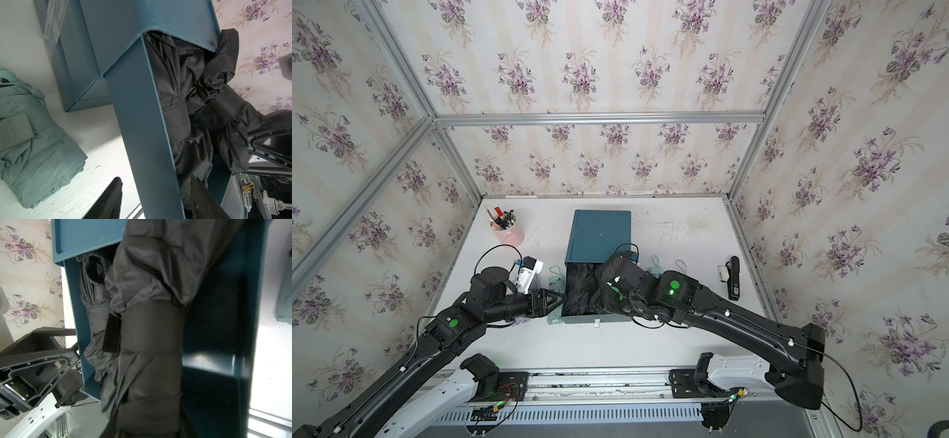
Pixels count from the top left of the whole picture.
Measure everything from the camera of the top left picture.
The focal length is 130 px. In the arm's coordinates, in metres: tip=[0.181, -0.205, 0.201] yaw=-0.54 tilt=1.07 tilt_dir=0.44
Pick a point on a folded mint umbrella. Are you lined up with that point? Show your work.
Folded mint umbrella: pixel (25, 140)
Where the gripper would land if lowered vertically: (79, 169)
Gap right in the picture: about -0.077 m
Gap up in the picture: about 0.035 m
Picture right, in the arm's axes = (cos(yaw), sin(yaw)) = (cos(-0.54), sin(-0.54)) = (0.858, -0.514)
Picture up, in the arm's axes = (-sin(yaw), cos(yaw)) = (0.514, 0.858)
Move = gap right * picture right + gap up * picture up = -0.077 * (0.858, -0.514) + 0.035 * (0.514, 0.858) = (-0.048, 0.070) m
New position = tip + move = (0.181, -0.205) + (-0.048, 0.070) = (0.133, -0.135) m
Length of the move = sqrt((-0.048)^2 + 0.070^2) = 0.085 m
Lined up (within 0.02 m)? 0.085 >= 0.02, so no
